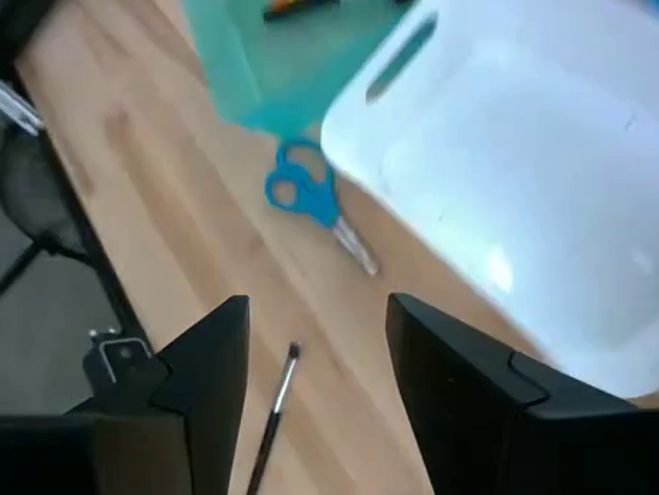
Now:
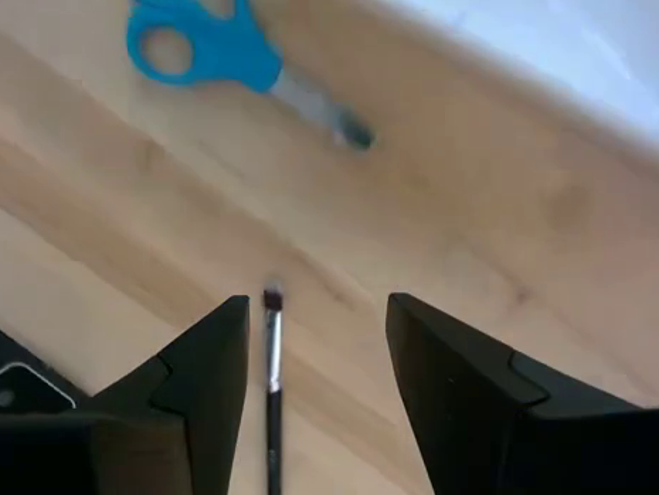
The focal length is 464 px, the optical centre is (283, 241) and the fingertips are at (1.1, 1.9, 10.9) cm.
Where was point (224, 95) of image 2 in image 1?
[308, 224]
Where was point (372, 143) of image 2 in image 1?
[378, 272]
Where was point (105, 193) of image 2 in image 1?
[227, 261]
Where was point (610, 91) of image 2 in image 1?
[514, 294]
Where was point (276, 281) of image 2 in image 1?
[299, 339]
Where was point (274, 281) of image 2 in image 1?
[298, 339]
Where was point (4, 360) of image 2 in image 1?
[133, 336]
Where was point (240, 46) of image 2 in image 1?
[322, 198]
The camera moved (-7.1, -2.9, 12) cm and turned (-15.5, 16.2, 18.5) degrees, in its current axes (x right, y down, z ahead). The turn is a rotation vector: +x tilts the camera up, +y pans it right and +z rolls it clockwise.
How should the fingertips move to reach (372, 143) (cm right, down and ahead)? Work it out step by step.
Same point in image 1: (378, 272)
Lens distortion: small
Corrected for the turn = (378, 272) rotated by (15.5, -16.2, -18.5) degrees = (232, 136)
Disparity in x = 232 − 372 = -140 px
Pixels from centre = 232 − 283 = -51 px
Depth = (focal length × move right − pixels from centre × move ahead) / disparity = (464 × (-7.1) − (-51) × 12) / (-140) = (-3294.4 − (-612)) / (-140) = -2682.4 / (-140) = 19.2 cm
Right of the camera = (x − centre x) × depth / focal length = (372 − 283) × 19.2 / 464 = 3.7 cm
Down from the camera = (y − centre y) × depth / focal length = (143 − 241) × 19.2 / 464 = -4.1 cm
From the fingertips = (right, down, depth) − fingertips = (3.7, -4.1, 19.2) − (1.1, 1.9, 10.9) = (2.6, -6.0, 8.3) cm
Is that point where the fingertips would close? no
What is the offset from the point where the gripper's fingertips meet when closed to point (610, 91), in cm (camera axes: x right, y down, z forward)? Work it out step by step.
Same point in image 1: (514, 294)
Lens distortion: small
Corrected for the turn = (514, 294) rotated by (15.5, -16.2, -18.5) degrees = (357, 119)
Disparity in x = 357 − 610 = -253 px
Pixels from centre = 357 − 283 = 74 px
Depth = (focal length × move right − pixels from centre × move ahead) / disparity = (464 × (-7.1) − 74 × 12) / (-253) = (-3294.4 − 888) / (-253) = -4182.4 / (-253) = 16.5 cm
Right of the camera ≈ 11.8 cm
Down from the camera ≈ -5.4 cm
From the fingertips = (right, down, depth) − fingertips = (11.8, -5.4, 16.5) − (1.1, 1.9, 10.9) = (10.7, -7.3, 5.6) cm
Is that point where the fingertips would close? no
